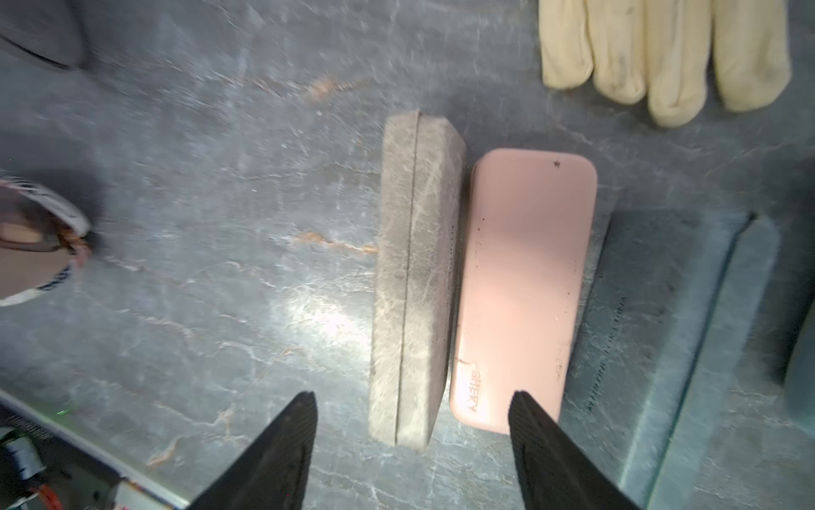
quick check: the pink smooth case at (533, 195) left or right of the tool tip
Right.
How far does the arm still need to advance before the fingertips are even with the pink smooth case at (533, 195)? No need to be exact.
Around 9 cm.
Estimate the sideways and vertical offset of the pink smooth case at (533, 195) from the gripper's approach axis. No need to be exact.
Right by 7 cm, up by 4 cm.
